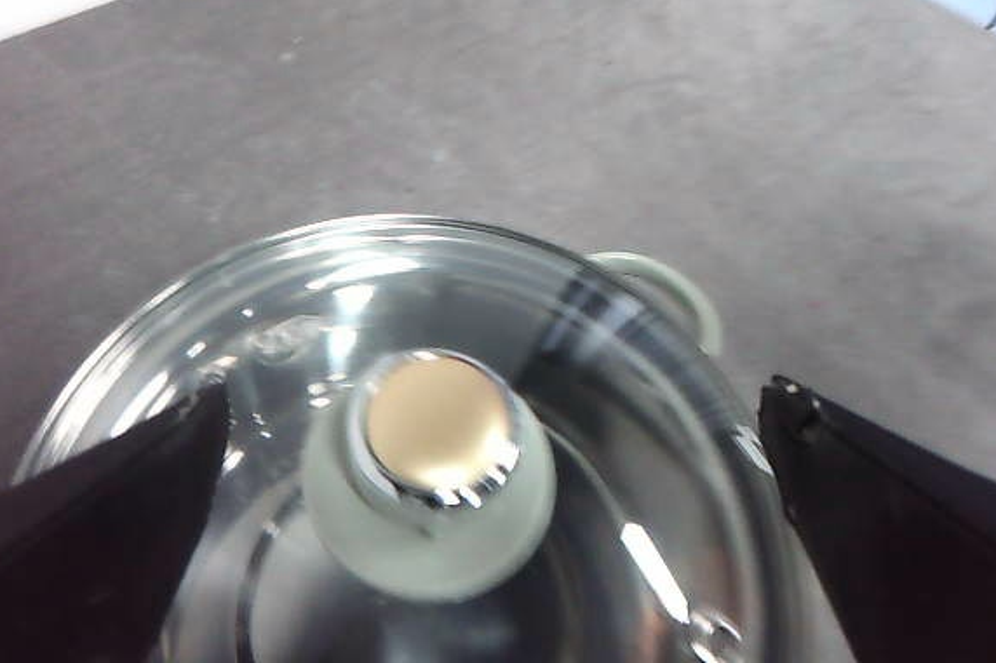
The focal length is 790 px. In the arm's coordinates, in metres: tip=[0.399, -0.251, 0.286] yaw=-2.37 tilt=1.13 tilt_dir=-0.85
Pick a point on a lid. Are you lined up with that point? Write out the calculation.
Lid: at (488, 462)
Spot straight below the gripper: below the image
Gap right in the image ≈ 0.006 m
Gap up in the image ≈ 0.030 m
Image right, in the arm's axes = (cos(yaw), sin(yaw)) = (cos(-2.37), sin(-2.37)) = (-0.717, -0.697)
Image up, in the arm's axes = (-sin(yaw), cos(yaw)) = (0.697, -0.717)
Move = gap right · image right + gap up · image up = 0.006 · (-0.717, -0.697) + 0.030 · (0.697, -0.717) = (0.017, -0.026) m
New position = tip + move = (0.399, -0.251) + (0.017, -0.026) = (0.416, -0.277) m
Distance to move = √(0.017² + (-0.026)²) = 0.031 m
Lined up (within 0.02 m)? 0.031 ≥ 0.02, so no
